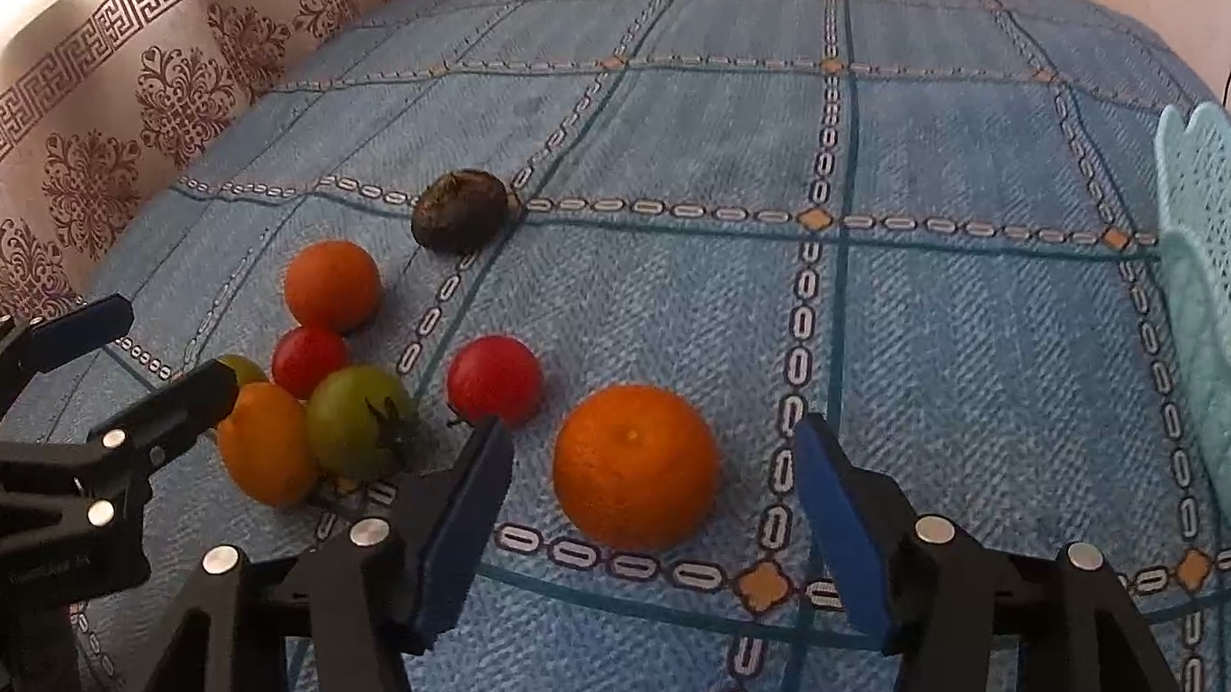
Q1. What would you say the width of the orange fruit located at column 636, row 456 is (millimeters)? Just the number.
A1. 37

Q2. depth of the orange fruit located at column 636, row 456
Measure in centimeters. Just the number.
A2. 11.1

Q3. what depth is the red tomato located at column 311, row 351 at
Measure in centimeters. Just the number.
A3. 15.8

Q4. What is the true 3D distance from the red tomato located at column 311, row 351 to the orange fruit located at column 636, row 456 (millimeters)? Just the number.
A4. 121

